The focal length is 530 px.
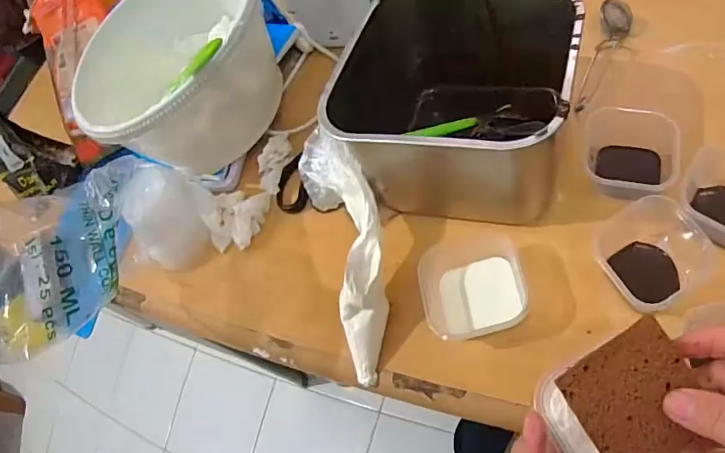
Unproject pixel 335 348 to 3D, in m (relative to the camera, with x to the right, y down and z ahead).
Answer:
(-0.024, 0.099, 0.428)

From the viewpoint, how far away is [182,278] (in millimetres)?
537

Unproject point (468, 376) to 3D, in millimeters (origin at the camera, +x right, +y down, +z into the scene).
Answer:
(79, 114, 380)

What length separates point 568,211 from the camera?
410 mm

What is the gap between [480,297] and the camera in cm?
39.8

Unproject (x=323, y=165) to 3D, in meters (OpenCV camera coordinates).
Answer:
(-0.034, -0.051, 0.439)

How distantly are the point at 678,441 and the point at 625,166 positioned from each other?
274 mm

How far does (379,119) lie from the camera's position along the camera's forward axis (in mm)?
502

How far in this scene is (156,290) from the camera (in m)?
0.545

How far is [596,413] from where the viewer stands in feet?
0.702

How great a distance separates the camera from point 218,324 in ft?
1.603

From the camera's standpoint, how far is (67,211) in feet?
1.207

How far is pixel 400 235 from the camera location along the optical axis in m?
0.454
